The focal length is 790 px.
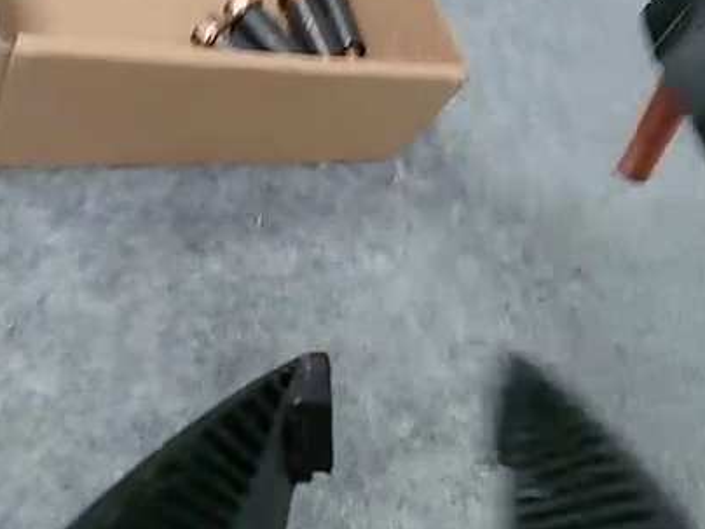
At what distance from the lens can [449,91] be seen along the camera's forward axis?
0.334m

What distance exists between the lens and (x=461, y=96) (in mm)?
430

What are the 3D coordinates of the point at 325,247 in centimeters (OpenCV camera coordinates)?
(-1.2, -0.7, 33.8)

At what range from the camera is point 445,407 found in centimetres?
32.3

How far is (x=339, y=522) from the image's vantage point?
0.280 m

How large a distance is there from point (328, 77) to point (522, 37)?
9.17 inches

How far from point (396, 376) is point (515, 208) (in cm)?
12.9

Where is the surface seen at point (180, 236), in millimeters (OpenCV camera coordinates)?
(-67, -11, 310)

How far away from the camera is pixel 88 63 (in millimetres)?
246

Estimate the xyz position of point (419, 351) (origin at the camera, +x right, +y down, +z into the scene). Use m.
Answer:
(0.028, 0.037, 0.331)

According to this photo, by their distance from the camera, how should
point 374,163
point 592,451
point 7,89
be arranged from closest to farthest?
point 592,451
point 7,89
point 374,163

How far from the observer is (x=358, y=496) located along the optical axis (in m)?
0.288

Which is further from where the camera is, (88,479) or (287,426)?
(88,479)

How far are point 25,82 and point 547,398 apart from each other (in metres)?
0.198

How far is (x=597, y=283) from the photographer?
0.402 m

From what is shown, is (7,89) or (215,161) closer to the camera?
(7,89)

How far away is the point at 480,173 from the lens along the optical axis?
0.405 meters

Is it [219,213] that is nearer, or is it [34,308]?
[34,308]

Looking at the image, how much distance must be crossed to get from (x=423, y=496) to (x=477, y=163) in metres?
0.181

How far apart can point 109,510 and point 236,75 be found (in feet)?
0.662

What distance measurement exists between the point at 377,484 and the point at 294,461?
0.602 feet

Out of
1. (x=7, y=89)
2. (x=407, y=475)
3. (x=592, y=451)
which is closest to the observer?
(x=592, y=451)

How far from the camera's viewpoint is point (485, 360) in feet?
1.130
